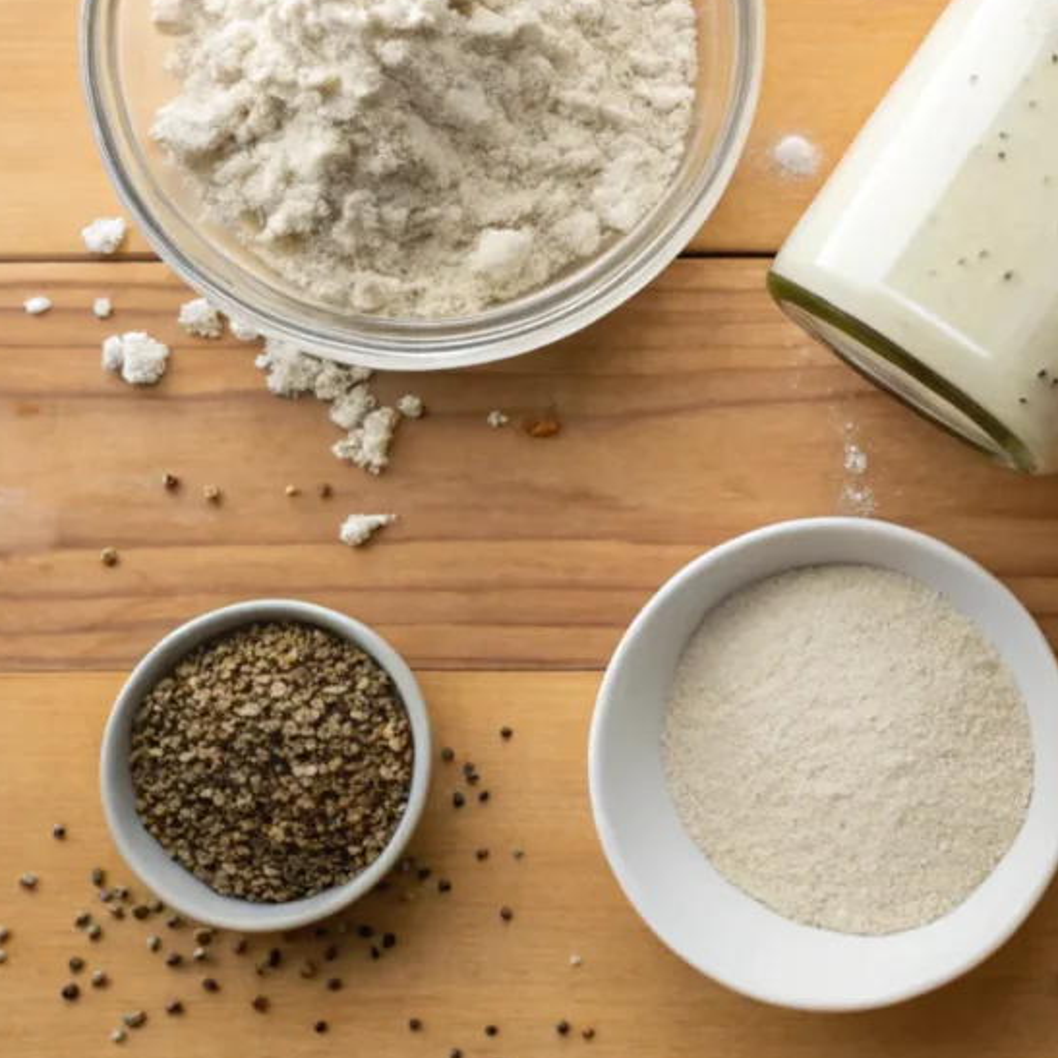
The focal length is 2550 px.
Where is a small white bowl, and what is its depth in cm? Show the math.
Location: (728, 908)
Edge pixels: (660, 935), (1008, 590)
Span in pixels = √((1008 - 660)² + (935 - 590)²) = 490 px
Real span ≈ 12.0 cm
Distance from the camera = focal length × real span / span in pixels = 2550 × 12.0 / 490 = 62.4 cm
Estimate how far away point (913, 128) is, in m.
0.603
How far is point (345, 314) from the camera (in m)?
0.623
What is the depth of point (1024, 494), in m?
0.657
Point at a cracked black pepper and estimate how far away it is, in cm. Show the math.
Location: (271, 761)
Edge pixels: (138, 809), (407, 716)
Span in pixels = √((407 - 138)² + (809 - 716)²) = 285 px
Real span ≈ 7.0 cm
Distance from the camera = focal length × real span / span in pixels = 2550 × 7.0 / 285 = 62.6 cm
